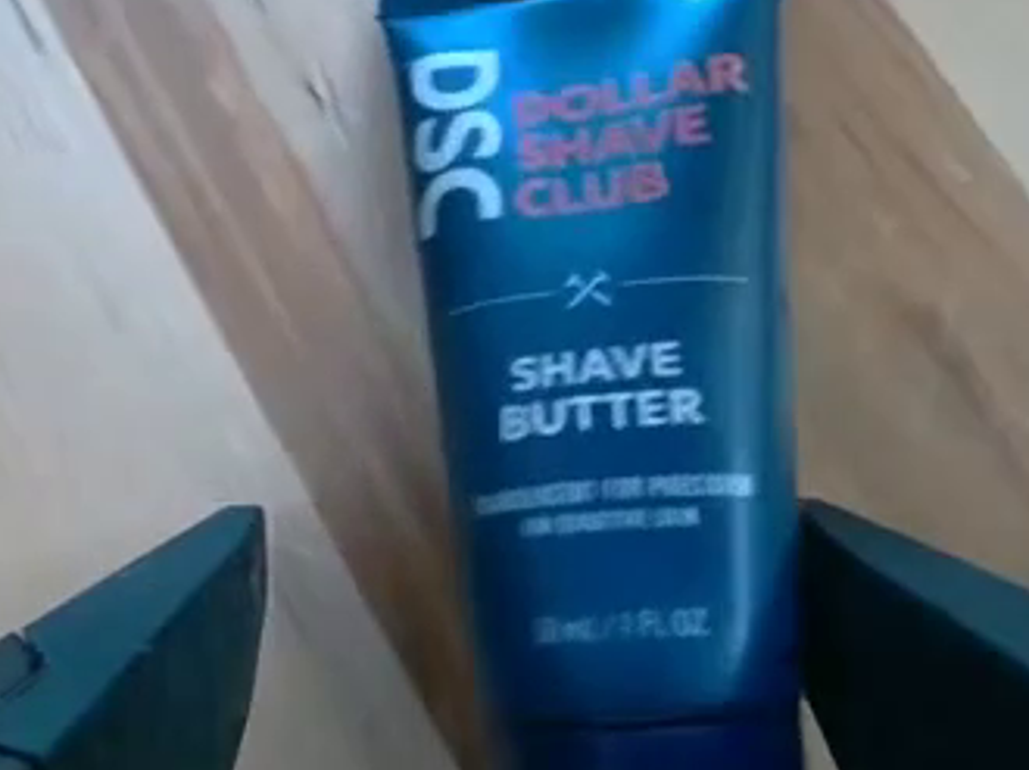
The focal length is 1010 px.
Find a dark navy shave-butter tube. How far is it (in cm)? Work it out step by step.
Pixel: (587, 42)
Endpoints: (445, 419), (791, 410)
Span in the image = √((791 - 445)² + (419 - 410)²) = 346 px
Real span ≈ 3.2 cm
Depth = focal length · real span / span in the image = 1010 · 3.2 / 346 = 9.3 cm
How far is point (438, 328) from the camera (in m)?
0.098
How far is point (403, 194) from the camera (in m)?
0.117
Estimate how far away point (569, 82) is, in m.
0.093
